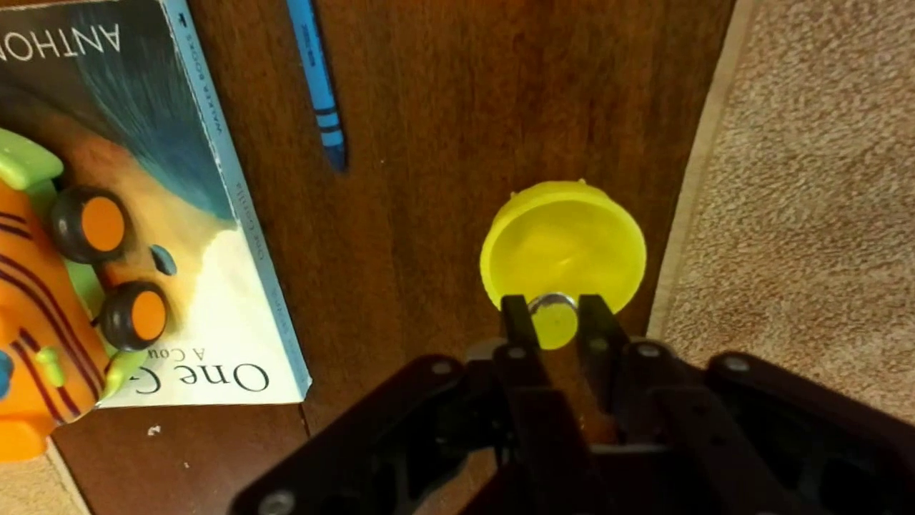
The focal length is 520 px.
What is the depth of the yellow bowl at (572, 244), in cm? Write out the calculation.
Physical size ≈ 5.6 cm
Edges: (483, 242), (646, 247)
Size in pixels = √((646 - 483)² + (247 - 242)²) = 163 px
Distance = focal length · physical size / size in pixels = 520 · 5.6 / 163 = 17.9 cm
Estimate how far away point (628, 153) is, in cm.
20.0
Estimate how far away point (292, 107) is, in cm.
19.8
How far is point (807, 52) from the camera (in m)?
0.178
